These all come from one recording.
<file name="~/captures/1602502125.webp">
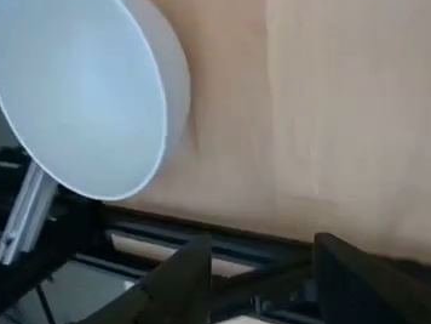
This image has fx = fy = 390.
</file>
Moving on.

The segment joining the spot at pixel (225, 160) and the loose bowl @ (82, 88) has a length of 0.130 m.
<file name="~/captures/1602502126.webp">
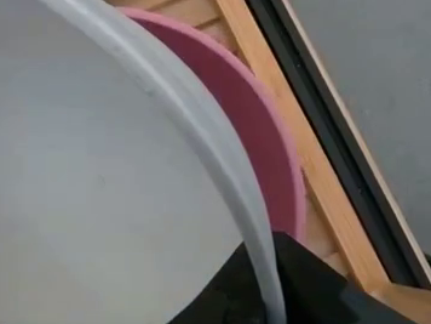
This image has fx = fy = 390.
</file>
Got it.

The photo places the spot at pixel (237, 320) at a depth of 0.059 m.
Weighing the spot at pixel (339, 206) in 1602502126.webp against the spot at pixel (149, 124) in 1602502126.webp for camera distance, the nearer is the spot at pixel (149, 124) in 1602502126.webp.
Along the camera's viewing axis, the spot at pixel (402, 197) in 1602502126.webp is 1.070 m out.
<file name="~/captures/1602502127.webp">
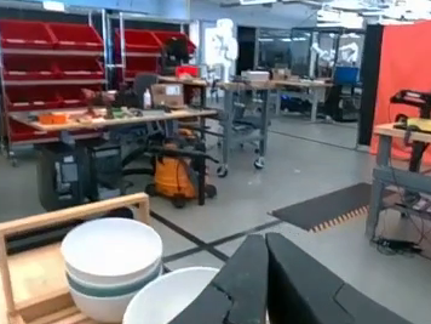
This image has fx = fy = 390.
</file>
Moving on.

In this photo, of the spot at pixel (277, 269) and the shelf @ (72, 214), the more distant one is the shelf @ (72, 214).
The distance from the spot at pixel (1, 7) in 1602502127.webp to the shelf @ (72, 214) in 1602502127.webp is 4.107 m.
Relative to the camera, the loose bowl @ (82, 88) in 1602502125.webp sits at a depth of 0.321 m.
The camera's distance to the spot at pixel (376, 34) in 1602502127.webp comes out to 4.458 m.
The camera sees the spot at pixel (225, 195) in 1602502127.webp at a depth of 3.346 m.
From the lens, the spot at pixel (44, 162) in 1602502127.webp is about 2.960 m away.
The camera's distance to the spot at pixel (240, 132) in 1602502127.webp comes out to 4.311 m.
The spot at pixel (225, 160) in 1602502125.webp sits 0.309 m from the camera.
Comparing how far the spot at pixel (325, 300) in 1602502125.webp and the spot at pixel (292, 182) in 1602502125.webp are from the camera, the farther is the spot at pixel (292, 182) in 1602502125.webp.
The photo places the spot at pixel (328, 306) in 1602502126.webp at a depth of 0.063 m.
